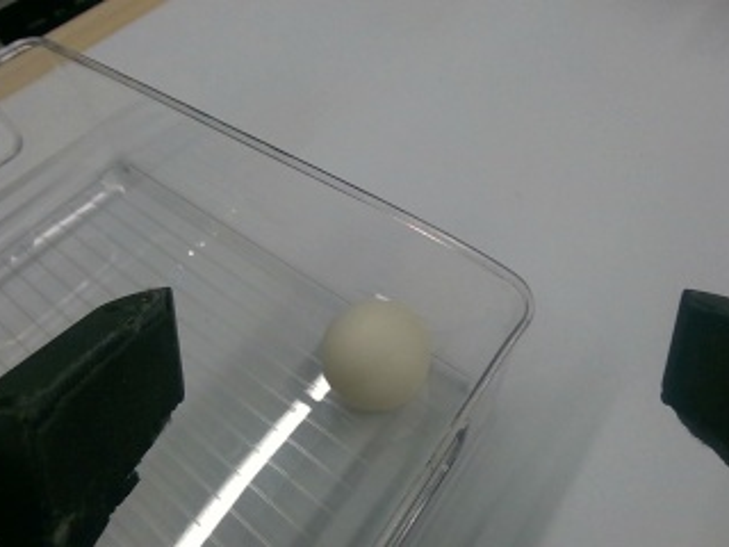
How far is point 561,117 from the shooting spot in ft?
0.948

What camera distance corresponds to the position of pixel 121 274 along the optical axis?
0.253 metres

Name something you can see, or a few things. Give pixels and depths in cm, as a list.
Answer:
- tray (238, 215): 27.1 cm
- white ball (377, 354): 17.6 cm

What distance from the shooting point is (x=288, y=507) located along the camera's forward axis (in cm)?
18.4

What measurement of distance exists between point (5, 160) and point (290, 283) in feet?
0.725

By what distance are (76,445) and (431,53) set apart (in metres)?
0.337

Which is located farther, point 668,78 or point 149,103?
point 668,78

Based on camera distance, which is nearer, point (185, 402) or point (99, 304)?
point (185, 402)

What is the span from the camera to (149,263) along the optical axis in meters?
0.256

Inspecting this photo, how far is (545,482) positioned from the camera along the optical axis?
181 millimetres

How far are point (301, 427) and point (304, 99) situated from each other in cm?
21.7

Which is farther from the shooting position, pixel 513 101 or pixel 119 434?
pixel 513 101

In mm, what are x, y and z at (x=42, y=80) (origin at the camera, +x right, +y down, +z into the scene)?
(-232, -139, 360)

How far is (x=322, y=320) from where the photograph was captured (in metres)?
0.228

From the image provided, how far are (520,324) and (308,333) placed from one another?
0.382 feet

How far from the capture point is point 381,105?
31.3cm

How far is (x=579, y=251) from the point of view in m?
0.235

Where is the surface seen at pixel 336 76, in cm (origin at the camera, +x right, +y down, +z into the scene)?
(-1.9, -13.4, 33.6)
